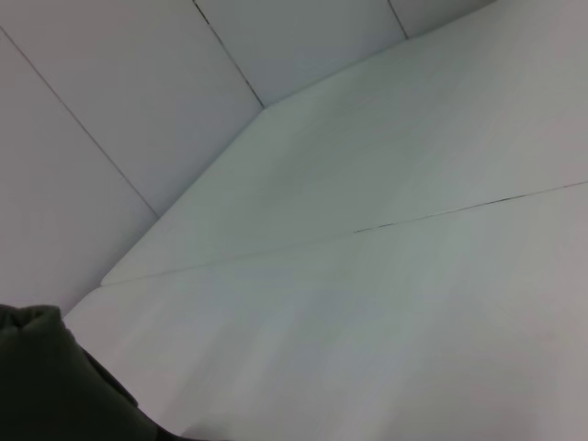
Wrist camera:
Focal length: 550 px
Camera-to-surface at [222, 135] range, in cm? Answer: 122.0cm
How far away does the surface at [37, 28] sit from the point where this was shot, in cm? Answer: 94.4cm
Find the depth of the surface at [454, 258]. Measure in cm. Answer: 43.4cm
